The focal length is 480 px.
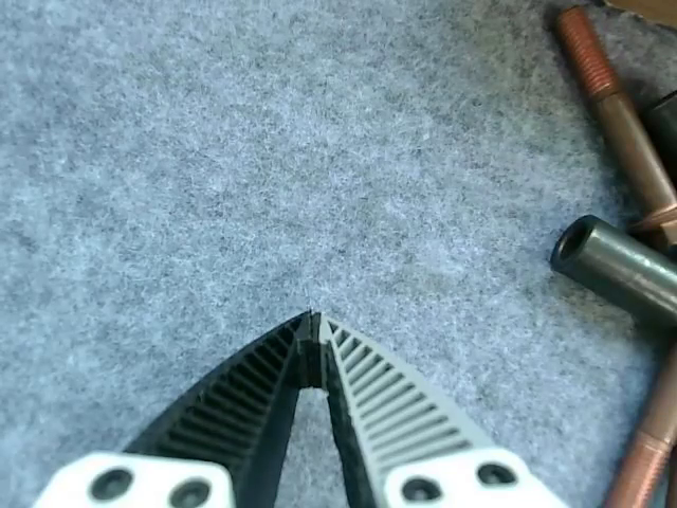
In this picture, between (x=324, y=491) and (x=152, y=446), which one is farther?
(x=324, y=491)

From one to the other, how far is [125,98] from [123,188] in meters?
0.023

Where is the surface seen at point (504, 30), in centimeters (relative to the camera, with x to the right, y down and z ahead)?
(4.7, -5.9, 13.2)

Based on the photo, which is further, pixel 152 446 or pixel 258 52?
pixel 258 52

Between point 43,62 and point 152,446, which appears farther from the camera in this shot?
point 43,62

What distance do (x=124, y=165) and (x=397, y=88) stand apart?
0.242 ft

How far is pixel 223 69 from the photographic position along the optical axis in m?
0.125

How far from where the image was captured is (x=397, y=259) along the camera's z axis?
0.127 meters

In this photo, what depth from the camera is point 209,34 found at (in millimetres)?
125

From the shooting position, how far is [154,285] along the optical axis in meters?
0.121

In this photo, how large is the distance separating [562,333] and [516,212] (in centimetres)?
3.5

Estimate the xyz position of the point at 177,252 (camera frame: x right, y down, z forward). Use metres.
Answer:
(-0.039, 0.001, 0.121)

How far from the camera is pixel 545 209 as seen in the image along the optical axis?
0.131 metres

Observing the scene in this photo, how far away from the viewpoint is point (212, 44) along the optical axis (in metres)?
0.125

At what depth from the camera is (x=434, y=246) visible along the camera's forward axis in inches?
5.05

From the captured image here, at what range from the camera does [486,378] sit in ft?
0.421

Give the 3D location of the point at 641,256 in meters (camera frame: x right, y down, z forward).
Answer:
(0.076, 0.002, 0.117)

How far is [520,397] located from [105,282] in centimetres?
11.2

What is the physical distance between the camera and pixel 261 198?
12.4cm

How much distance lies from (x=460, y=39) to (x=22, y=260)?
127mm

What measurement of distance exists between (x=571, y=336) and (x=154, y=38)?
13.6 cm
